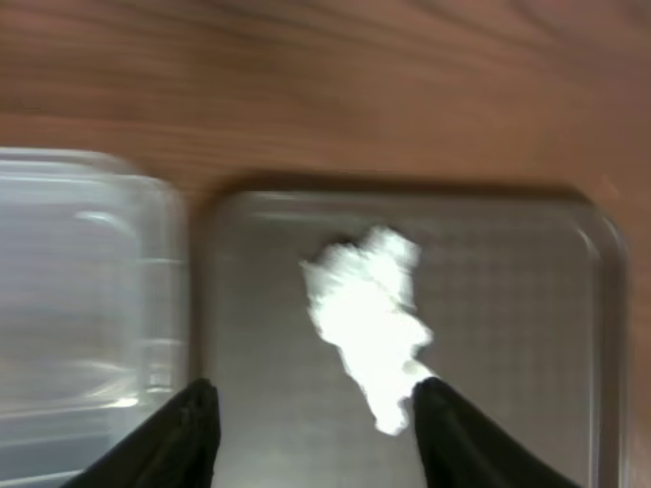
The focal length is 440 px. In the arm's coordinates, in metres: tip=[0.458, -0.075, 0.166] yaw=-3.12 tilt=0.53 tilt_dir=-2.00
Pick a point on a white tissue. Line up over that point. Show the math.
White tissue: at (358, 277)
Going straight down, the gripper lands at: (240, 306)
Error right in the picture ≈ 0.070 m
Error up in the picture ≈ 0.017 m
Picture right, in the arm's axes = (cos(yaw), sin(yaw)) = (cos(-3.12), sin(-3.12)) = (-1.000, -0.022)
Picture up, in the arm's axes = (-sin(yaw), cos(yaw)) = (0.022, -1.000)
Move = error right × picture right + error up × picture up = 0.070 × (-1.000, -0.022) + 0.017 × (0.022, -1.000) = (-0.070, -0.019) m
Goal = tip + move = (0.458, -0.075) + (-0.070, -0.019) = (0.388, -0.094) m
Length of the move = √((-0.070)² + (-0.019)²) = 0.073 m
Lined up already (within 0.02 m)? 0.073 ≥ 0.02, so no
